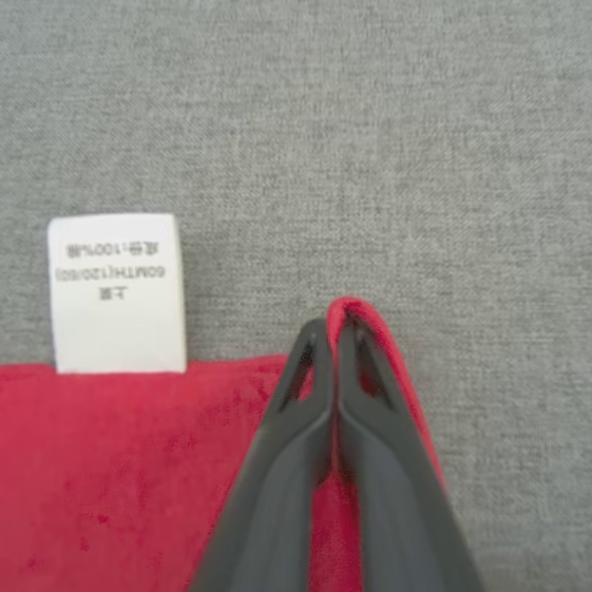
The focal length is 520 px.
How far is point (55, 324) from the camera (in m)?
0.10
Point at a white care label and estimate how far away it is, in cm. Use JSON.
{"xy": [116, 268], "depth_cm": 10.0}
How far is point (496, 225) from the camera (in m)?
0.12
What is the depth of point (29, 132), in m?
0.13
